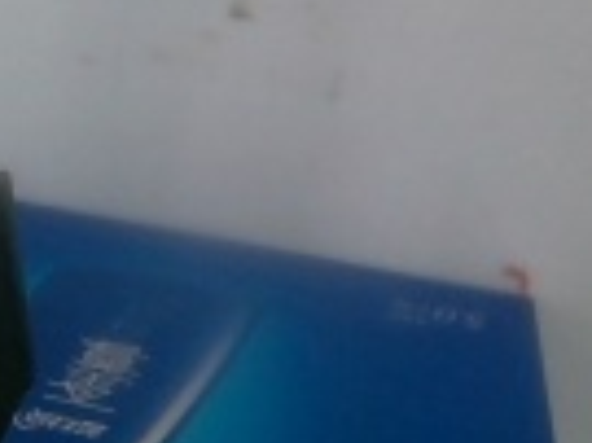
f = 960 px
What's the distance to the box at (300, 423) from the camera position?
approx. 253 mm
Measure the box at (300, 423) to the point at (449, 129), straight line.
approx. 123 mm
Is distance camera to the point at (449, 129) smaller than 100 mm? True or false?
false
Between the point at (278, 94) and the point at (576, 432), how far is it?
approx. 170 mm
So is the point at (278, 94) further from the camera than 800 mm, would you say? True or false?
false
